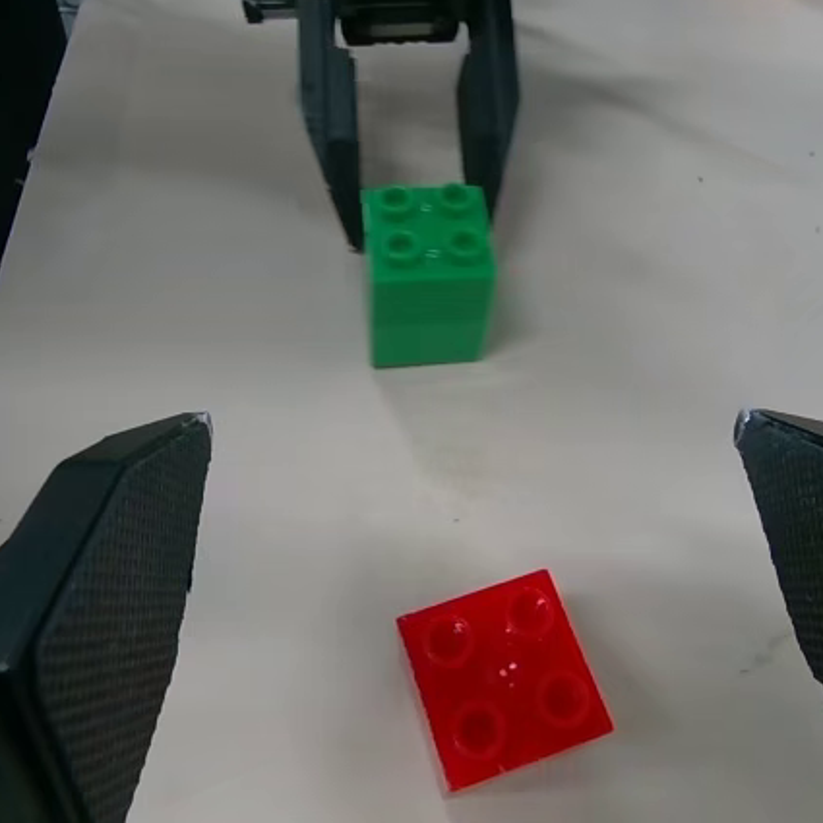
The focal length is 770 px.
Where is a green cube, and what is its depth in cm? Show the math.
Position in the image: (426, 233)
Endpoints: (426, 188), (435, 362)
Size in the image = √((435 - 426)² + (362 - 188)²) = 174 px
Real size ≈ 4.4 cm
Depth = focal length × real size / size in the image = 770 × 4.4 / 174 = 19.5 cm
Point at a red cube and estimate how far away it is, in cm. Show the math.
Position in the image: (500, 669)
Endpoints: (476, 594), (531, 761)
Size in the image = √((531 - 476)² + (761 - 594)²) = 176 px
Real size ≈ 3.1 cm
Depth = focal length × real size / size in the image = 770 × 3.1 / 176 = 13.6 cm
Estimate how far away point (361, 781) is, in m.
0.142
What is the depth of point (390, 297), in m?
0.179
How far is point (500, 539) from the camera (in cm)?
17.3
